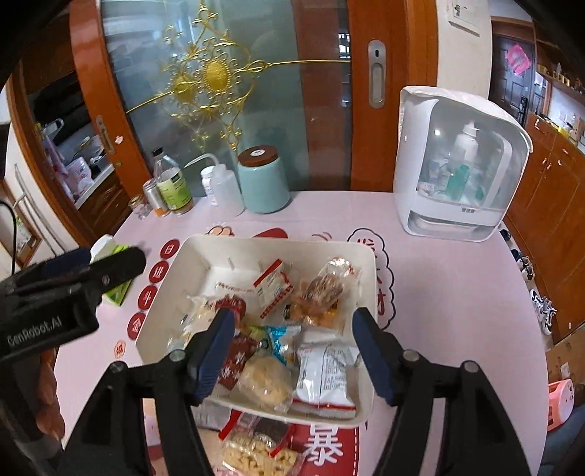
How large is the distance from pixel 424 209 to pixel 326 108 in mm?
309

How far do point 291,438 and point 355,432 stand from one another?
0.09 m

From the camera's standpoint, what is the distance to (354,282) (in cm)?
34.0

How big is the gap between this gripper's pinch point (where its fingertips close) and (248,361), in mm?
141

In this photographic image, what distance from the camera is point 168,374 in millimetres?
63

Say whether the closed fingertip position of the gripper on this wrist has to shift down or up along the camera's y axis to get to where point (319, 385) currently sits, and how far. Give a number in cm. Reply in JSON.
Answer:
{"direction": "down", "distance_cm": 11.9}

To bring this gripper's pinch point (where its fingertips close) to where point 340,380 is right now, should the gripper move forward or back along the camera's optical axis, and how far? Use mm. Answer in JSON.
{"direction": "forward", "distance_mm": 97}

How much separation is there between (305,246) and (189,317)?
240 mm

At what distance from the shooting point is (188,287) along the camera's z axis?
0.36 meters

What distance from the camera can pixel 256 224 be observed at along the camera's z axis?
1.636 ft

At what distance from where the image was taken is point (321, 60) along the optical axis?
339mm

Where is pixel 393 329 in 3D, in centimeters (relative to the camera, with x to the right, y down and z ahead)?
(15.7, 12.1, 31.1)

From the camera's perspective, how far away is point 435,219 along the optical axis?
0.38 m

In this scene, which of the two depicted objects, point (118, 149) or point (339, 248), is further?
point (118, 149)

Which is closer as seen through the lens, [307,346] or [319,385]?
[319,385]

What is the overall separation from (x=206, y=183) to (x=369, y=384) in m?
0.53

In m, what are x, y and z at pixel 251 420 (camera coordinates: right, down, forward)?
(-0.055, 0.224, 0.231)

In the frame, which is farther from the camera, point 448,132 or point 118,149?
point 118,149

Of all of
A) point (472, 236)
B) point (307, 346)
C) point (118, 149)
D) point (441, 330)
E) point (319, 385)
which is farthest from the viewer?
point (118, 149)

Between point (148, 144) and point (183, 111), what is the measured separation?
164mm

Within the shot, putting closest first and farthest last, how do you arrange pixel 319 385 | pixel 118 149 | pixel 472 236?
pixel 319 385, pixel 472 236, pixel 118 149

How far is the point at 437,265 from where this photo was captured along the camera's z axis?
1.226 feet

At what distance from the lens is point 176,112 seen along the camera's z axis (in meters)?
0.44

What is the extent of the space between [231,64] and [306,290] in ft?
1.61

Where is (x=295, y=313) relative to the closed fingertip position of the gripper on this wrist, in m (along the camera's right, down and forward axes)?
(0.002, 0.050, 0.176)

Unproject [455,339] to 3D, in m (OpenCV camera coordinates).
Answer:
(0.268, 0.145, 0.276)

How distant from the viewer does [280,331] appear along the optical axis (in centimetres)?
29.5
